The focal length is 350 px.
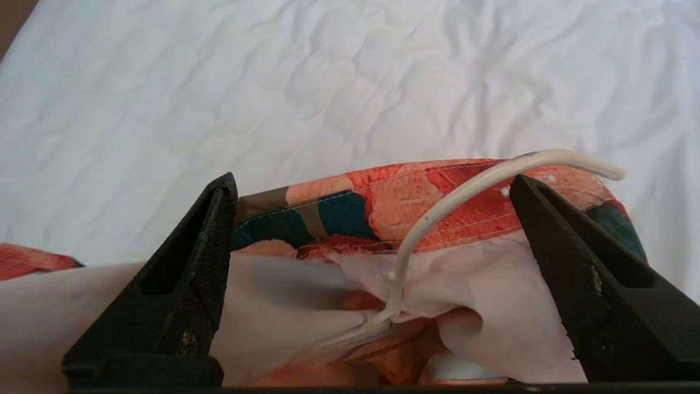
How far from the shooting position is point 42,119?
480mm

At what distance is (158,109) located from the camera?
448 millimetres

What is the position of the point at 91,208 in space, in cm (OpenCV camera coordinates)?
(-33.3, 1.4, 44.6)

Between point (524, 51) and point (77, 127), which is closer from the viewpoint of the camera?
point (524, 51)

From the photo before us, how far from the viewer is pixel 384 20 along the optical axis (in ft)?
1.302

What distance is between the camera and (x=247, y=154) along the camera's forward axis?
16.16 inches

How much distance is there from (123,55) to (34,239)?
0.891 ft

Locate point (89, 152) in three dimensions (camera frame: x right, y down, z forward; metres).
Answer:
(-0.345, -0.059, 0.459)

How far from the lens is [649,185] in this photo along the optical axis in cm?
30.7

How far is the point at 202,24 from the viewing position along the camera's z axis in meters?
0.452

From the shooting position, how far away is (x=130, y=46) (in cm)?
47.1

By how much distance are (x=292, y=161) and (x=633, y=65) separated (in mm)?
348

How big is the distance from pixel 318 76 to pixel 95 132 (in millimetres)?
310

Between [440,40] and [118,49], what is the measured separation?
425mm

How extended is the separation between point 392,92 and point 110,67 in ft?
1.272

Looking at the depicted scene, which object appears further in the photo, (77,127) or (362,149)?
(77,127)

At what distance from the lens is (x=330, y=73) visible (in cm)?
40.2

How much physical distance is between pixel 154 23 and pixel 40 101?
0.196 meters

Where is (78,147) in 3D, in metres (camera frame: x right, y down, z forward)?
(-0.363, -0.067, 0.463)

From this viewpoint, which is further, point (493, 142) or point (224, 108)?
point (224, 108)

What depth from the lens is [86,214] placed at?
44.6cm
